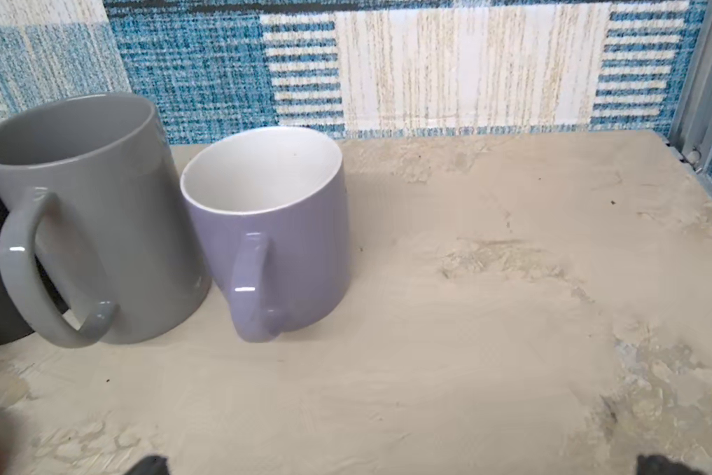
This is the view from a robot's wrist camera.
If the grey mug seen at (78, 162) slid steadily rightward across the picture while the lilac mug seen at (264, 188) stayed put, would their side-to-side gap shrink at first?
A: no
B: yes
B
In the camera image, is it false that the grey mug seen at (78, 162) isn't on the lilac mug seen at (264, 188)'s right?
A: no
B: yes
A
